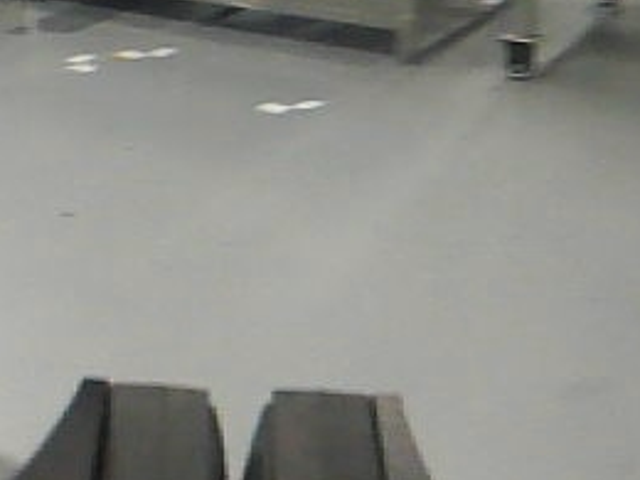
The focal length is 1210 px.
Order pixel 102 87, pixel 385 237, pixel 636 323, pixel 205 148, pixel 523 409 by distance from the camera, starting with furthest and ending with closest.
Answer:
pixel 102 87, pixel 205 148, pixel 385 237, pixel 636 323, pixel 523 409

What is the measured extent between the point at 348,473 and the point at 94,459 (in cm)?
2.2

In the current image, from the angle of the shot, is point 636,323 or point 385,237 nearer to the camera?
point 636,323

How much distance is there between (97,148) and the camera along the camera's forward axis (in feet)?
8.11

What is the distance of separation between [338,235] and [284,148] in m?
0.40

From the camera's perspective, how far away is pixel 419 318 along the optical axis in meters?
1.89

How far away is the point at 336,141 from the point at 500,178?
14.15 inches

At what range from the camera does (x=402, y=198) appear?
227.5 cm

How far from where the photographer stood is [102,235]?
6.976ft

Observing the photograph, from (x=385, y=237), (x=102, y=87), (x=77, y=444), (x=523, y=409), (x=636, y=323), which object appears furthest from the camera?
(x=102, y=87)

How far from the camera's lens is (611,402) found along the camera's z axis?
170.7 centimetres

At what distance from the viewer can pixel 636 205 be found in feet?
7.42

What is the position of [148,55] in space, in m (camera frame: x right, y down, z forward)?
(-0.425, -0.464, 3.010)

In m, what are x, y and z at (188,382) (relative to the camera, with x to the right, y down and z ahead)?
(-0.186, 0.203, 1.723)

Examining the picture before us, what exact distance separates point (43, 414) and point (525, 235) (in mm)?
917

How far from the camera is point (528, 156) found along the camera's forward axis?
2.46 meters

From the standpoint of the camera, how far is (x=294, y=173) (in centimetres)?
237.5

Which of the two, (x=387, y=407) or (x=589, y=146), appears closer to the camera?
(x=387, y=407)

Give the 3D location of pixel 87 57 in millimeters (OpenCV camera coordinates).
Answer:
(-578, -457, 2990)

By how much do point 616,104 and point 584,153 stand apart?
0.964 feet

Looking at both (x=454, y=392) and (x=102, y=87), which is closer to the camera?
(x=454, y=392)

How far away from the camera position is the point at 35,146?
248.3cm

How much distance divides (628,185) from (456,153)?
0.33 metres
